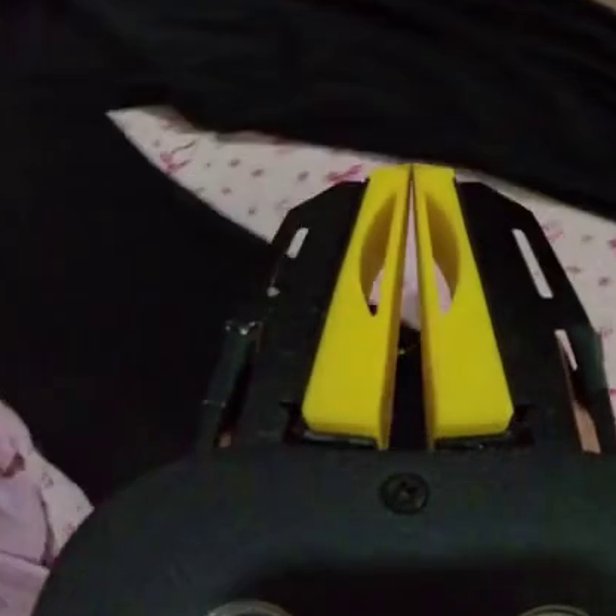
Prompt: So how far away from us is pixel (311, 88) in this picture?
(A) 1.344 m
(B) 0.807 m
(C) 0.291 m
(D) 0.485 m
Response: C

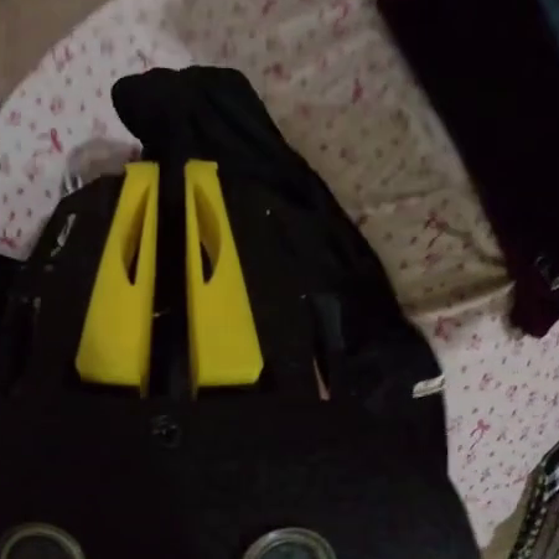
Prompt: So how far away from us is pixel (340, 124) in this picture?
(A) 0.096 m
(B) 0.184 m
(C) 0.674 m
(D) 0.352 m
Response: D

